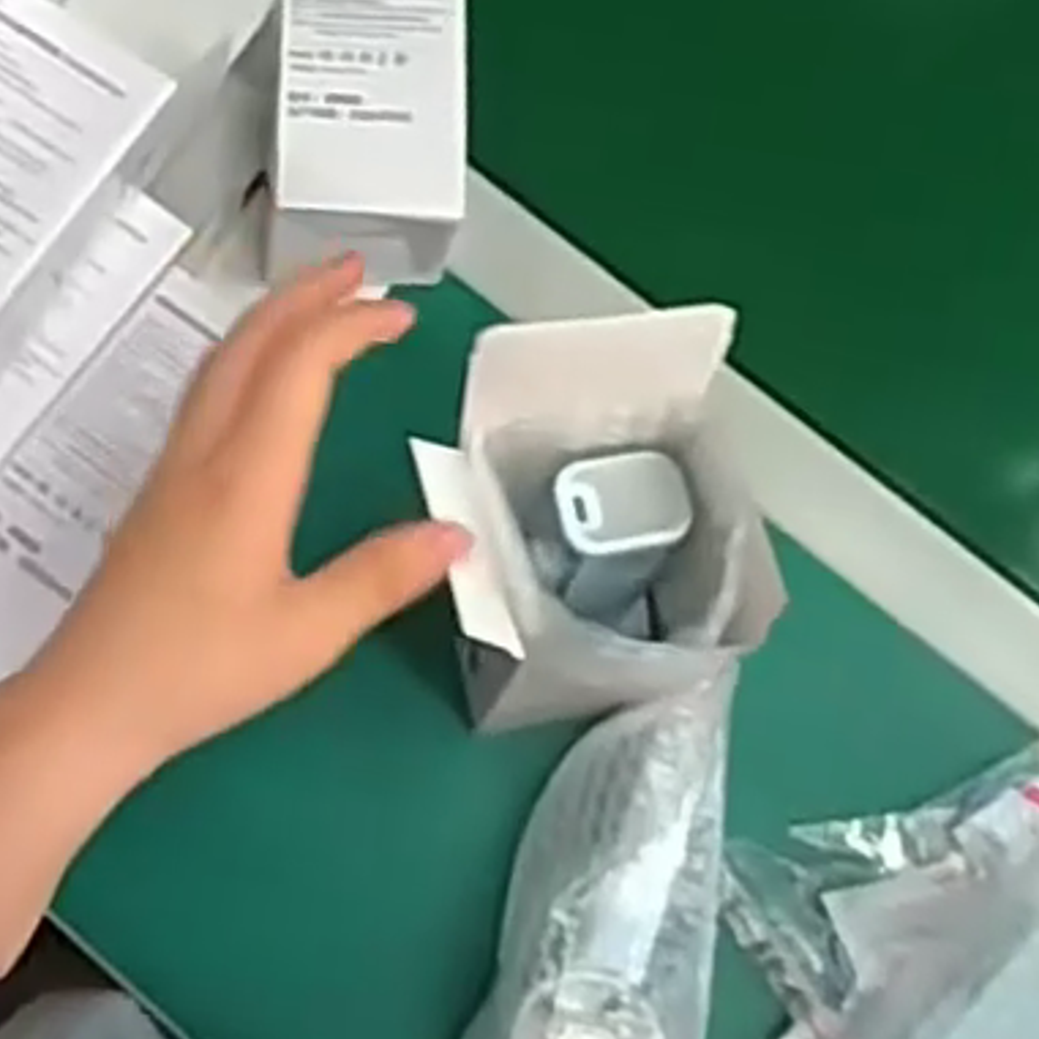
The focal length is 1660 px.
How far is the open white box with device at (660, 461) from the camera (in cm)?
52.5
